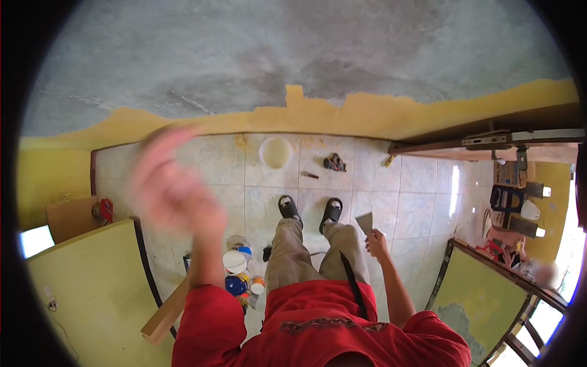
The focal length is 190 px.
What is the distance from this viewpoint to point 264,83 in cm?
45.9

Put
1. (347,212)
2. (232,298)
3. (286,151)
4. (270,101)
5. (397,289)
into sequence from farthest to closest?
1. (347,212)
2. (286,151)
3. (270,101)
4. (397,289)
5. (232,298)

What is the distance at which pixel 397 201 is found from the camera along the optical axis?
54.87 inches

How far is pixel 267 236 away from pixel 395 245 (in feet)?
3.458

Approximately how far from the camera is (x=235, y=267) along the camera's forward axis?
1211 mm

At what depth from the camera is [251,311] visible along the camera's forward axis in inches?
51.72

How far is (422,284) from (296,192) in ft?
5.431

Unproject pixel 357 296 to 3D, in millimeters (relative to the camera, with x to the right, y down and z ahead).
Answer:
(159, 335, 476)

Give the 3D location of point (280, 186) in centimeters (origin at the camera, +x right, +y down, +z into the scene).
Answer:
(-16.9, 0.9, 136.1)

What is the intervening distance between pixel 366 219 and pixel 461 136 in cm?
55.5

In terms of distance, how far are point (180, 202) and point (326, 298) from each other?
1478 mm

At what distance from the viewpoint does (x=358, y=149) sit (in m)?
1.341

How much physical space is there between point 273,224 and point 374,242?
0.919m

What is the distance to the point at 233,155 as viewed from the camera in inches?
52.86

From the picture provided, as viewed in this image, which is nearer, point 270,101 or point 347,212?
point 270,101

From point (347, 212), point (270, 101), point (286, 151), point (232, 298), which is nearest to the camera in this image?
point (232, 298)

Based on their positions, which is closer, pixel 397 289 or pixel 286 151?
pixel 397 289

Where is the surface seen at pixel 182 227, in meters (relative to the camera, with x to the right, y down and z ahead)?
(-1.091, 0.383, 1.403)

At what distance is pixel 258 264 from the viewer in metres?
1.439

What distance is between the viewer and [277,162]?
1.190 metres

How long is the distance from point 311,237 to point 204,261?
4.074 ft

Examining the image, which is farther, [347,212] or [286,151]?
[347,212]

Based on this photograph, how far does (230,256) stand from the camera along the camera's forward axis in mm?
1226
